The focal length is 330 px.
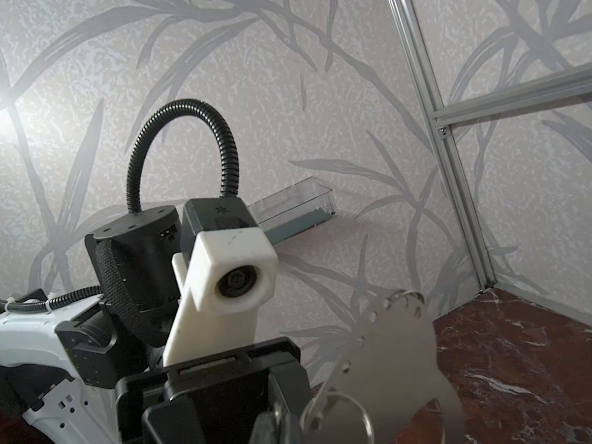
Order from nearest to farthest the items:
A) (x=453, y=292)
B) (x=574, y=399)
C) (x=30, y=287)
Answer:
(x=574, y=399) < (x=30, y=287) < (x=453, y=292)

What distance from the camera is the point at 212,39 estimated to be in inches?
26.94

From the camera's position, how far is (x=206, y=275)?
0.129m

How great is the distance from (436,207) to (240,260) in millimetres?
789

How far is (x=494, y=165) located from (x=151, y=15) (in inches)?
29.09

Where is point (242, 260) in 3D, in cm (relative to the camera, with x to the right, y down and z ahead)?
(-2.2, 1.5, 13.2)

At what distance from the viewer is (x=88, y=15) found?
0.631m

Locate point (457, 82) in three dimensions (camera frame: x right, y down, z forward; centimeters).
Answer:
(32.1, -25.9, 70.6)

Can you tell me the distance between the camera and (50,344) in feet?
0.962

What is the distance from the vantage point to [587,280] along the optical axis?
2.035ft

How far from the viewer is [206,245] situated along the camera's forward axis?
0.129 meters

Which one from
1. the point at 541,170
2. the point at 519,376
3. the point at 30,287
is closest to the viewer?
the point at 519,376

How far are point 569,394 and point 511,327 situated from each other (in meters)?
0.172

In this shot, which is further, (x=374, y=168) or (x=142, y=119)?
(x=374, y=168)

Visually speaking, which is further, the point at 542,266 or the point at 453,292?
the point at 453,292

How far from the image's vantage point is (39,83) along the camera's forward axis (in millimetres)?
624

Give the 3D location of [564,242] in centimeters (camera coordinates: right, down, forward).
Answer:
(48.0, 3.7, 63.2)

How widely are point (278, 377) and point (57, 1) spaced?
784 millimetres

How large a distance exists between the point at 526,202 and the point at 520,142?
0.377ft

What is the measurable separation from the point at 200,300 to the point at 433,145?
789 millimetres

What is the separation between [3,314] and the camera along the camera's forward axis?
35.9cm

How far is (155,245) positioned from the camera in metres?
0.208

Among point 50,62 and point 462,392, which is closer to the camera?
point 462,392
